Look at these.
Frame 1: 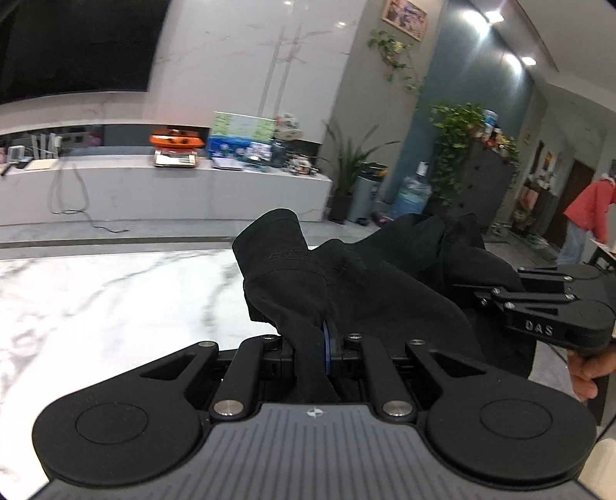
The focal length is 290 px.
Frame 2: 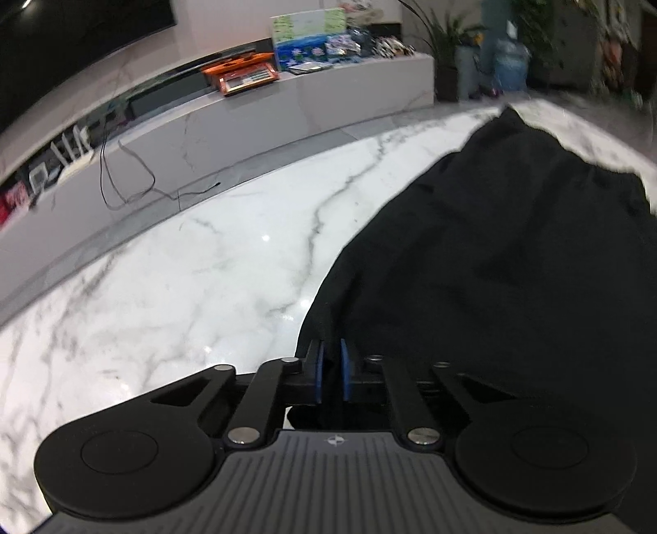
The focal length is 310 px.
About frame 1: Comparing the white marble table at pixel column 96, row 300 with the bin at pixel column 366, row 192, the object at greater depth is the bin.
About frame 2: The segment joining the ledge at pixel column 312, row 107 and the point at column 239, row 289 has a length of 4 ft.
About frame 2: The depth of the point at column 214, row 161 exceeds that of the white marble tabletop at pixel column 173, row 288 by 3 ft.
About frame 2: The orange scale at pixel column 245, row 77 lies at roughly 3 ft from the camera.
